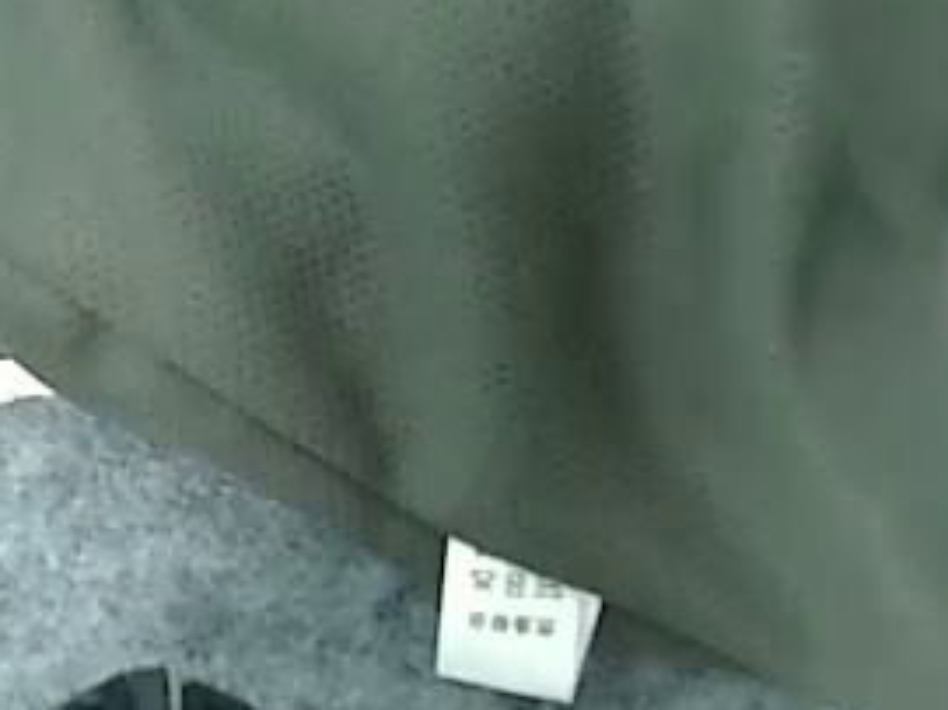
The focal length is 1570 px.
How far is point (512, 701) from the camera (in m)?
0.162
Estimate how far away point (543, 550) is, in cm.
15.2
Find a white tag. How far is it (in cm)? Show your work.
Pixel: (515, 617)
Edge pixels: (437, 606), (590, 645)
Apparent size = √((590 - 437)² + (645 - 606)²) = 158 px
Actual size ≈ 1.6 cm
Distance from the camera = focal length · actual size / apparent size = 1570 · 1.6 / 158 = 15.9 cm
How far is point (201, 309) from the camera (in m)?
0.148
